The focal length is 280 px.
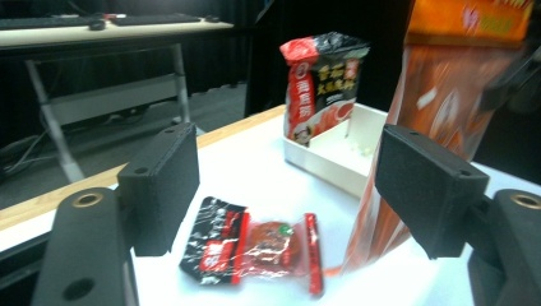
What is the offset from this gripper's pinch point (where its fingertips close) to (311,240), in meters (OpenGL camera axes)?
(0.046, -0.110, -0.228)

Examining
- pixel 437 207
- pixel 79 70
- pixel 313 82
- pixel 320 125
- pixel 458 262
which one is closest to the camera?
pixel 437 207

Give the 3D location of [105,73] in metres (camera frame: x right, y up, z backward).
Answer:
(-1.130, 0.550, -1.883)

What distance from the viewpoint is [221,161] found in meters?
0.50

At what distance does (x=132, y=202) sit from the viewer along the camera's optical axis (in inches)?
2.95

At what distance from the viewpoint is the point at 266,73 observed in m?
1.59

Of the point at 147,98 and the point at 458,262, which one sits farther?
the point at 147,98

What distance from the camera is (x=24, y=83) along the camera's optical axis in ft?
5.50

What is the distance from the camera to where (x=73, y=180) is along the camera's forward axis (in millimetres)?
1419

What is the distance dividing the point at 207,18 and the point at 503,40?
5.144 feet

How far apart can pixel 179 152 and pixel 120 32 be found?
1288 mm

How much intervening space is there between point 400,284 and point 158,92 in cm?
181.2

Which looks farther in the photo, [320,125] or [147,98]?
[147,98]

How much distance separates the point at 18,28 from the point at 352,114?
1.29 meters

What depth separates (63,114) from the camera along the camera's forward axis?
4.788 feet

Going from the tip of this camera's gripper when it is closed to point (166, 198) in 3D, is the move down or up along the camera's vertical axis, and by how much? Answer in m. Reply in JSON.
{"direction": "down", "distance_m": 0.018}

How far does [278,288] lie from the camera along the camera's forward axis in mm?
295

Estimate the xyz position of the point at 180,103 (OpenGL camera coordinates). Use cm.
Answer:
(-61.9, 34.3, -190.8)

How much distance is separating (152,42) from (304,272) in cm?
112.4

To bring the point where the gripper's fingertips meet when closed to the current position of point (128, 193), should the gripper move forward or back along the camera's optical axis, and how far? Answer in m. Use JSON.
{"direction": "back", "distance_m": 0.034}

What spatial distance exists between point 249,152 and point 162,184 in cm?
45.4

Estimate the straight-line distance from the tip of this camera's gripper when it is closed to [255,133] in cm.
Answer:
49.5

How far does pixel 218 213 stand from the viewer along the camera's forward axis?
36.4 centimetres

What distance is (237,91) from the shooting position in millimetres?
2756

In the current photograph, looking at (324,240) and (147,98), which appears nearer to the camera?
(324,240)

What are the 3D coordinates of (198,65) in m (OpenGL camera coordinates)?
(-0.639, 0.781, -2.454)

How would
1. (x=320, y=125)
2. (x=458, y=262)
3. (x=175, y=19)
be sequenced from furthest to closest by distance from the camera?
(x=175, y=19)
(x=320, y=125)
(x=458, y=262)
